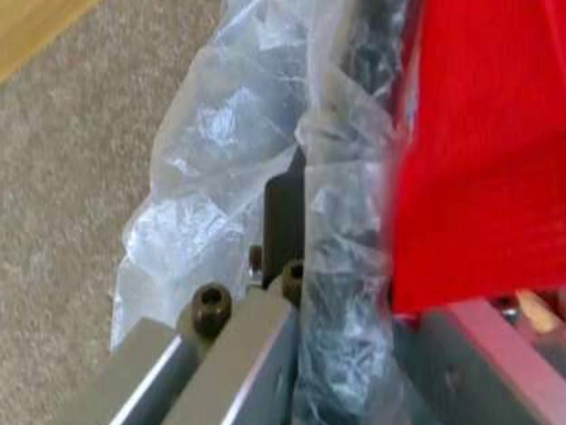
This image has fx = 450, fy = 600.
Identify whichever of the surface at (x=18, y=4) and the surface at (x=113, y=12) lies farther from the camera.
surface at (x=113, y=12)
In three-dimensional space, how far apart are the surface at (x=39, y=281) and the surface at (x=113, y=12) (inches)? Digits only.
7.0
The surface at (x=12, y=328) and the surface at (x=31, y=20): distance (inches)? Digits only.
7.4
Tell me the distance between the camera and the surface at (x=39, y=281). I need it in inches. Digits only.
14.4
From the camera's point of view, is the surface at (x=12, y=328) more than 33 inches away? True or false?
false
If you measured straight from the surface at (x=18, y=4) to the surface at (x=100, y=188) with a ruler, what would you get (inches)? Digits only.
4.7
